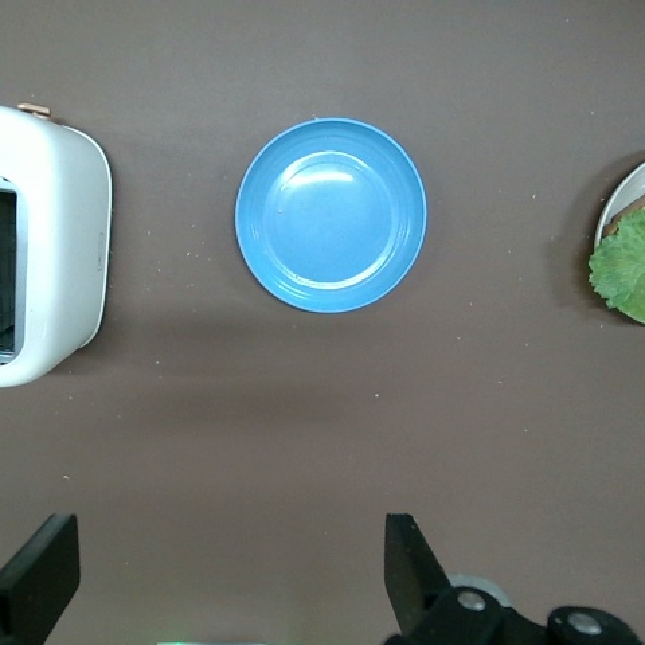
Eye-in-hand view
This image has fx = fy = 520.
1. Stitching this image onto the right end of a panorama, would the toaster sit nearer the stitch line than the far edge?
yes
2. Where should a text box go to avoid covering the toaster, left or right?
right
